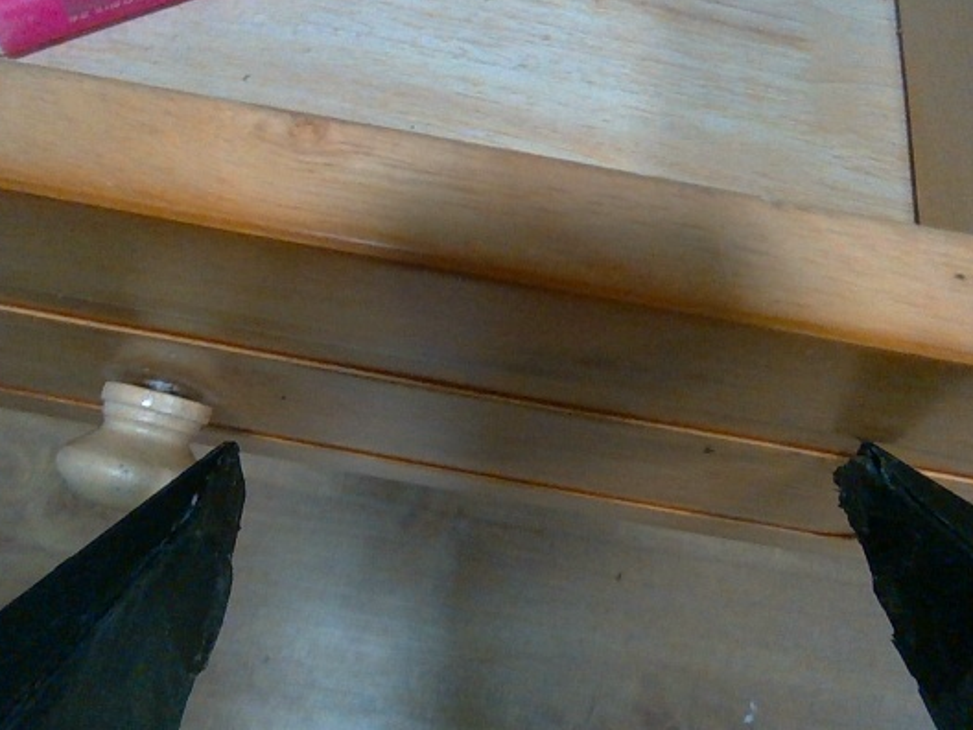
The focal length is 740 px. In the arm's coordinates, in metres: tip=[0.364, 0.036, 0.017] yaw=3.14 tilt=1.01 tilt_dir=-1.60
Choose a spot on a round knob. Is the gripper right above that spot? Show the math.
Round knob: at (139, 448)
Going straight down, the gripper lands at: (532, 460)
Error right in the image ≈ -0.058 m
Error up in the image ≈ 0.004 m
Image right, in the arm's axes = (cos(yaw), sin(yaw)) = (cos(3.14), sin(3.14)) = (-1.000, 0.002)
Image up, in the arm's axes = (-sin(yaw), cos(yaw)) = (-0.002, -1.000)
Move = error right * image right + error up * image up = -0.058 * (-1.000, 0.002) + 0.004 * (-0.002, -1.000) = (0.058, -0.004) m
Target = tip + move = (0.364, 0.036) + (0.058, -0.004) = (0.422, 0.032) m
Length of the move = sqrt(0.058^2 + (-0.004)^2) = 0.058 m
Lined up (within 0.02 m)? 0.058 >= 0.02, so no
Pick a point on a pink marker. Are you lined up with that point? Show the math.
Pink marker: at (28, 15)
Going straight down, the gripper lands at: (532, 460)
Error right in the image ≈ -0.113 m
Error up in the image ≈ 0.111 m
Image right, in the arm's axes = (cos(yaw), sin(yaw)) = (cos(3.14), sin(3.14)) = (-1.000, 0.002)
Image up, in the arm's axes = (-sin(yaw), cos(yaw)) = (-0.002, -1.000)
Move = error right * image right + error up * image up = -0.113 * (-1.000, 0.002) + 0.111 * (-0.002, -1.000) = (0.113, -0.111) m
Target = tip + move = (0.364, 0.036) + (0.113, -0.111) = (0.477, -0.075) m
Length of the move = sqrt(0.113^2 + (-0.111)^2) = 0.158 m
Lined up (within 0.02 m)? 0.158 >= 0.02, so no
